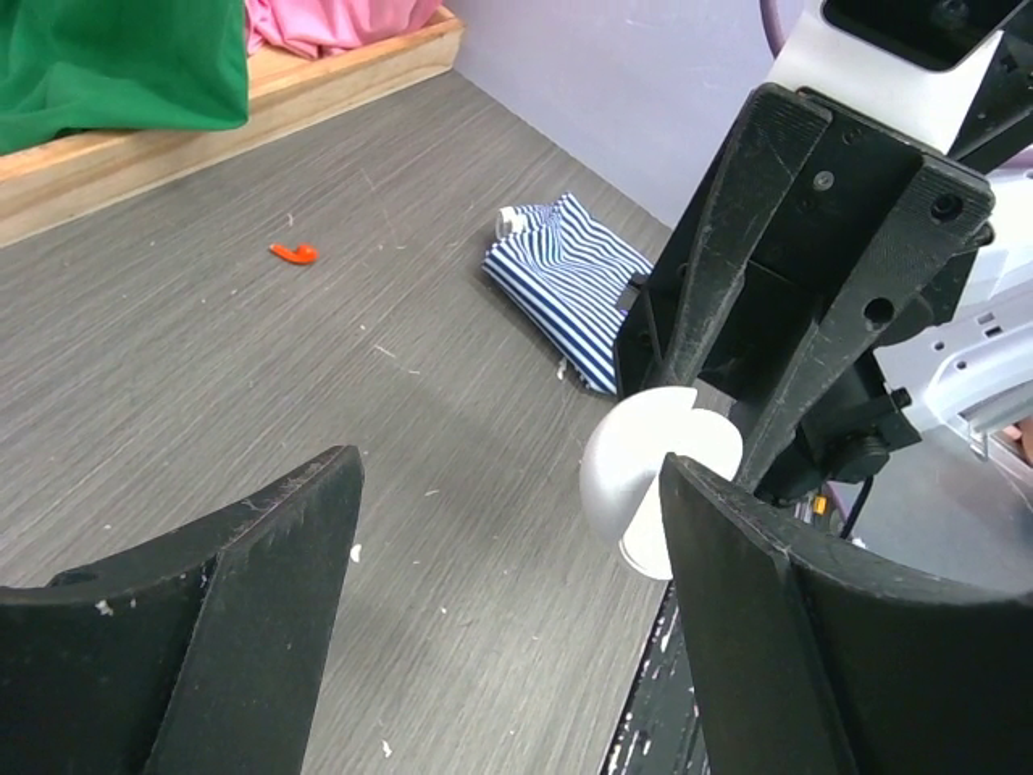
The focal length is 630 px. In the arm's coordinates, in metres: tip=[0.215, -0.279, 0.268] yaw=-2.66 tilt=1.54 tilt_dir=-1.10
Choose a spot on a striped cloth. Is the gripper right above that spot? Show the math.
Striped cloth: pixel (560, 265)
Going straight down, the gripper lands at: (336, 689)
Gap right in the picture: about 0.135 m
Gap up in the picture: about 0.364 m
Picture right, in the arm's axes = (cos(yaw), sin(yaw)) = (cos(-2.66), sin(-2.66)) = (-0.886, -0.463)
Picture up, in the arm's axes = (-sin(yaw), cos(yaw)) = (0.463, -0.886)
Move = gap right * picture right + gap up * picture up = 0.135 * (-0.886, -0.463) + 0.364 * (0.463, -0.886) = (0.049, -0.385) m
Target = tip + move = (0.215, -0.279) + (0.049, -0.385) = (0.264, -0.664) m
Distance to move = sqrt(0.049^2 + (-0.385)^2) = 0.388 m
Lined up (within 0.02 m)? 0.388 >= 0.02, so no
